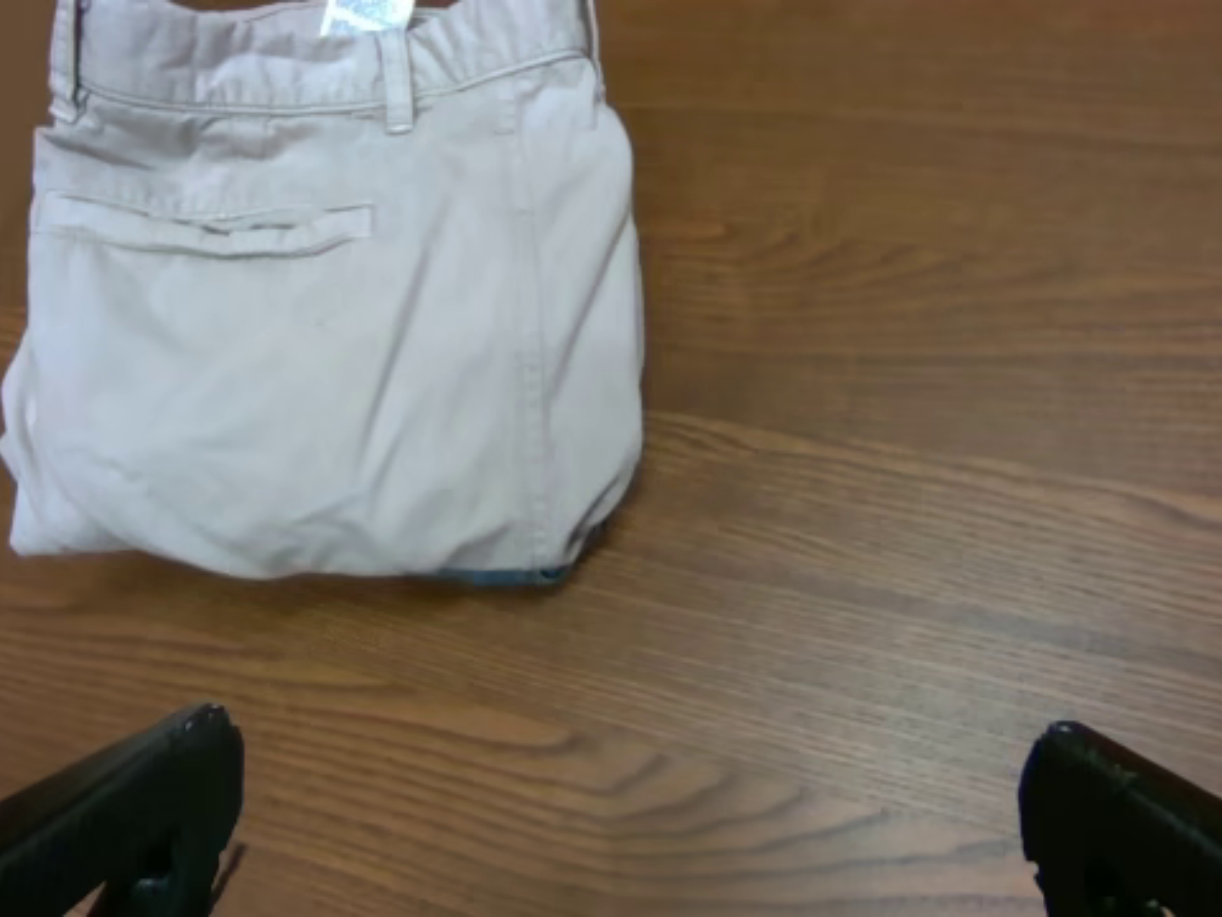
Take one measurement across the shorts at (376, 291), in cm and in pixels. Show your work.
Real span ≈ 24.6 cm
Edge pixels: (29, 291), (640, 291)
Apparent span = 640 − 29 = 611 px
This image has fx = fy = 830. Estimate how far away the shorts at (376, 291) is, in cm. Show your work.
Distance = focal length × real span / apparent span = 830 × 24.6 / 611 = 33.4 cm
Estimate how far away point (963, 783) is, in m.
0.335
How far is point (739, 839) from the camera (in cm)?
33.7
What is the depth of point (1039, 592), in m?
0.361
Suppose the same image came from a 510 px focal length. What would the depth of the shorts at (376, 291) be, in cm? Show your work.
Distance = focal length × real span / apparent span = 510 × 24.6 / 611 = 20.5 cm
